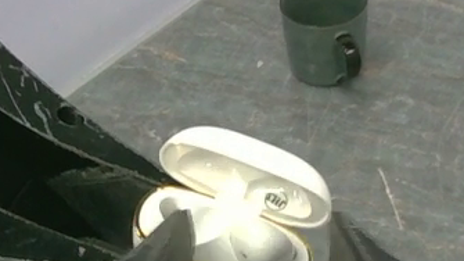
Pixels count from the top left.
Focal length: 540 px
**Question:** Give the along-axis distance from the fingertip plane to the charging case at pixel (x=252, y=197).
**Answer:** For the fingertips to be even with the charging case at pixel (x=252, y=197), the arm must advance 13 mm.

